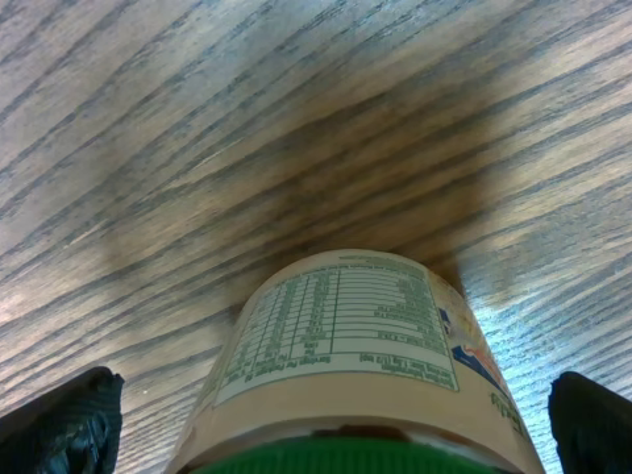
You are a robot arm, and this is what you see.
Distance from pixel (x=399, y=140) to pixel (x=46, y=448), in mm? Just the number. 91
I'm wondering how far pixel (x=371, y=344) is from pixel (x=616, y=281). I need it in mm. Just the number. 77
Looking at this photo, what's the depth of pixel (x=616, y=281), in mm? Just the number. 107
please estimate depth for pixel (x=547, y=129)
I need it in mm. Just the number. 95
